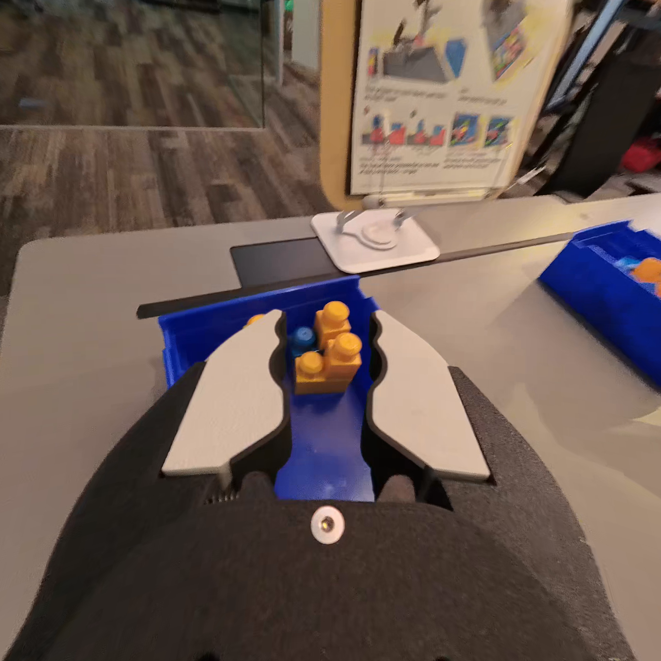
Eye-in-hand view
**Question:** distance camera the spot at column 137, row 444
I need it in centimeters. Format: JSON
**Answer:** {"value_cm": 6.7}

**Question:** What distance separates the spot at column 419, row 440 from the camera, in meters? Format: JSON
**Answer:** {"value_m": 0.069}

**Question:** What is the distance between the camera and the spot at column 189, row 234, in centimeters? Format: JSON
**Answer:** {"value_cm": 46.1}

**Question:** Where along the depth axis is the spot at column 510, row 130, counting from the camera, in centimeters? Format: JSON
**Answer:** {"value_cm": 39.8}

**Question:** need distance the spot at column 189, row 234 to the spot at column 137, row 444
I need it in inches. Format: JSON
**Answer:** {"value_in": 18.7}

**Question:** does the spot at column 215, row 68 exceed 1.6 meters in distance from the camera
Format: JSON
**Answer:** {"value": true}

